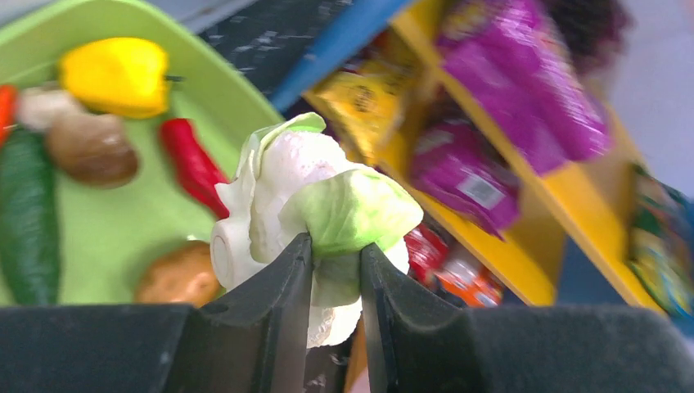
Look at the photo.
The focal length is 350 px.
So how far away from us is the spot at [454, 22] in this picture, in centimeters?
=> 22.2
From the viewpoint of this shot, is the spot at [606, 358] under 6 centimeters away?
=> yes
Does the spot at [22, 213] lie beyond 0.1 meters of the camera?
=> yes
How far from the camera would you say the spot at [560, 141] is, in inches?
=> 9.6
